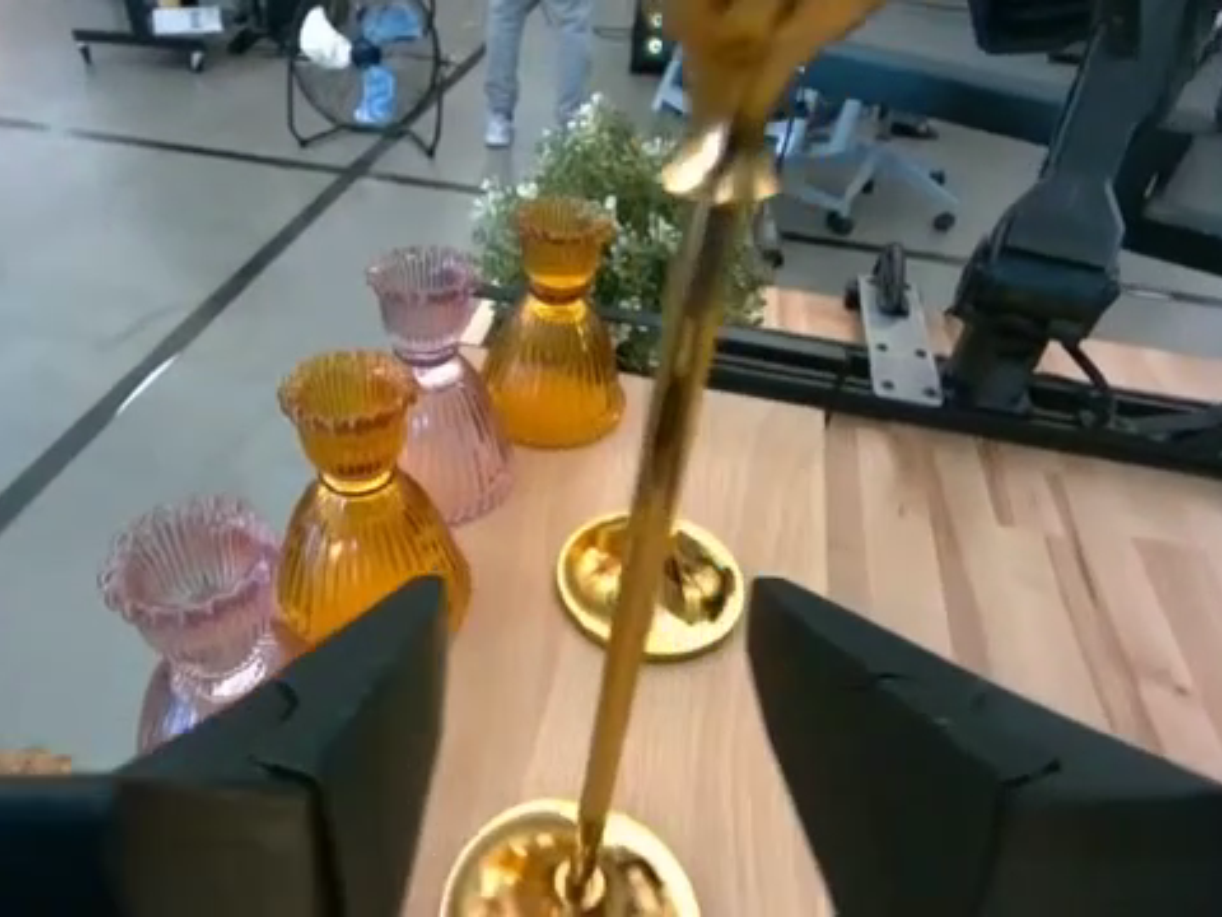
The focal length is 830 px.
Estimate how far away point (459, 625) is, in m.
0.28
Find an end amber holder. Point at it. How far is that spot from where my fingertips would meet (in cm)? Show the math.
Where the fingertips would meet: pixel (602, 611), depth ~ 11.0 cm
End amber holder: pixel (551, 365), depth ~ 34.4 cm
Forward = object depth - fingertip depth = 34.4 - 11.0 = 23.4 cm
Right of the fingertips ~ 0.0 cm
Down from the fingertips ~ -6.1 cm
Distance = sqrt(forward**2 + right**2 + down**2) = sqrt(23.4**2 + 0.0**2 + (-6.1)**2) = 24.2 cm
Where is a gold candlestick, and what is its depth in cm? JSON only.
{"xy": [561, 857], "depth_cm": 21.9}
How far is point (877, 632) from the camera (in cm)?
8.7
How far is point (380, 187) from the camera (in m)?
2.89
